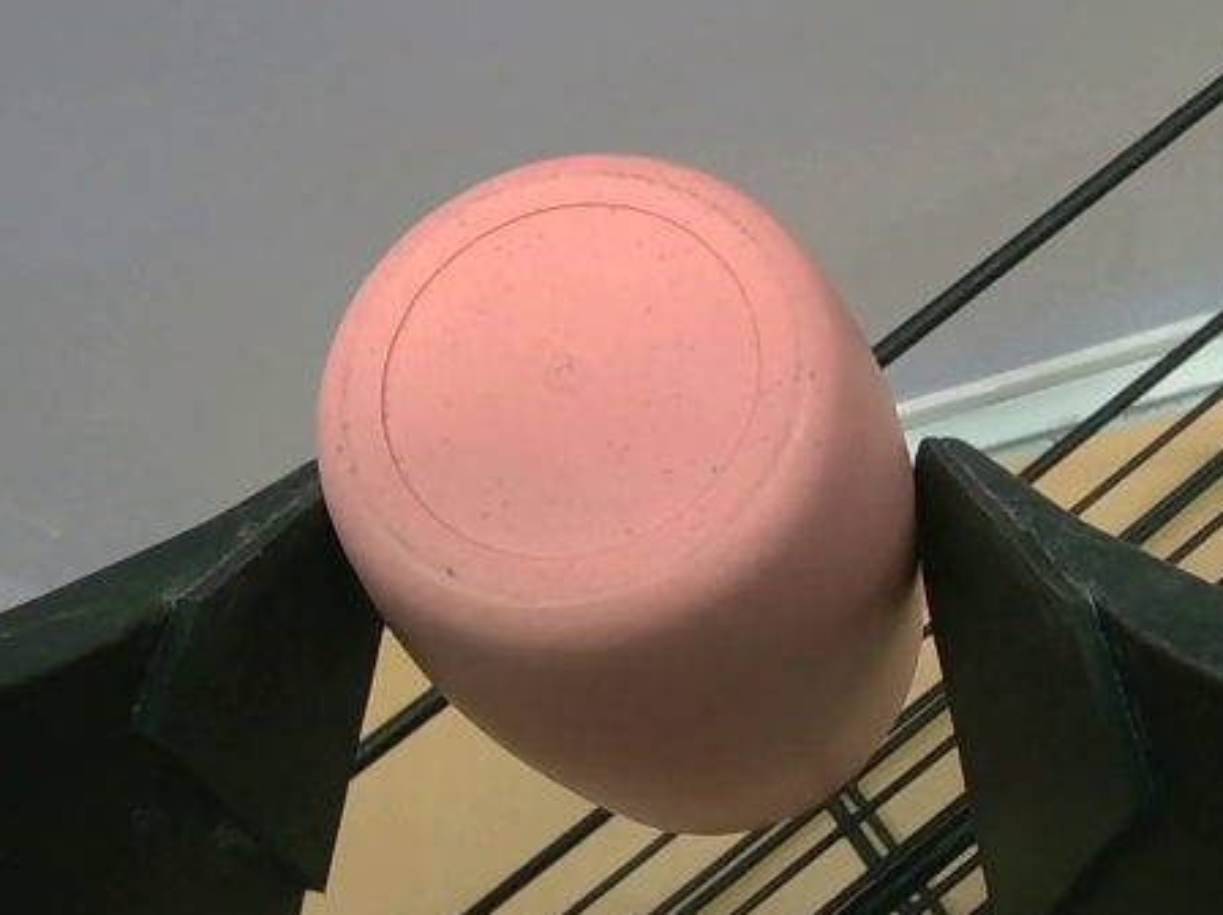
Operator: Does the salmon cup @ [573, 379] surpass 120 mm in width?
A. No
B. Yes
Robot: A
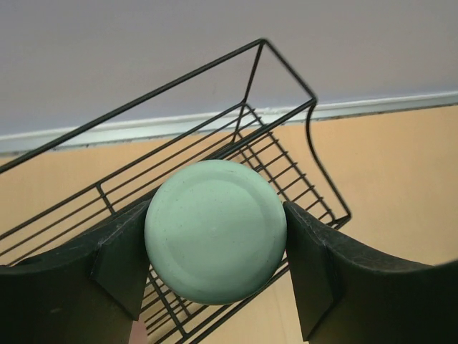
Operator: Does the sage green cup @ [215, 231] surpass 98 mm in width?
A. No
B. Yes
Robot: A
